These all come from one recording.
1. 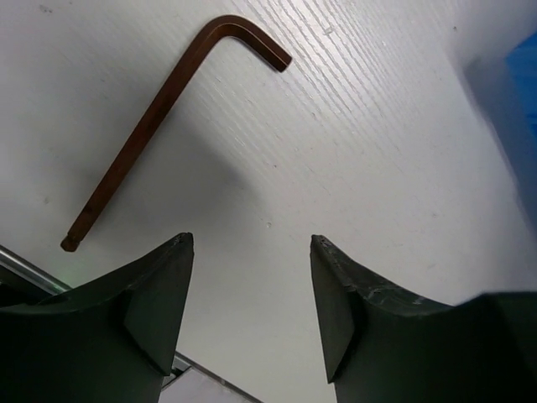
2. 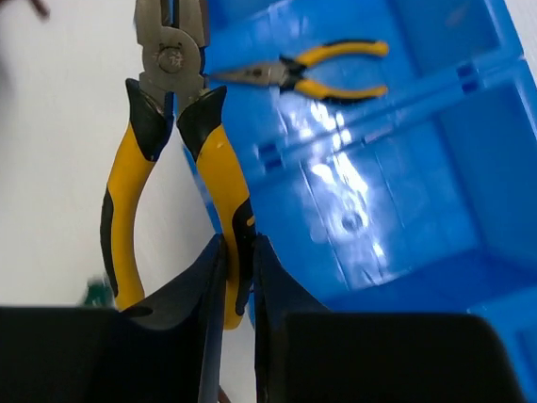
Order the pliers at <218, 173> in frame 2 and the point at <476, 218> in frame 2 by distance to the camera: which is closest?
the pliers at <218, 173> in frame 2
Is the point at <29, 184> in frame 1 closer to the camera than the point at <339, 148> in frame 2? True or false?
true
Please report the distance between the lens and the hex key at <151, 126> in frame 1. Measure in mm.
~186 mm
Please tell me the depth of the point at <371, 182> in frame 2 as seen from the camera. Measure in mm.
~349 mm
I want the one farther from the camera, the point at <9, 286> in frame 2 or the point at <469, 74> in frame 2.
the point at <9, 286> in frame 2
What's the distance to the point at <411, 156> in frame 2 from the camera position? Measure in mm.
~346 mm
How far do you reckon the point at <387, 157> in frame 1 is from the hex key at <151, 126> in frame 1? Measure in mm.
~150 mm
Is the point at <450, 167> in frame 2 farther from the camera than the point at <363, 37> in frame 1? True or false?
true
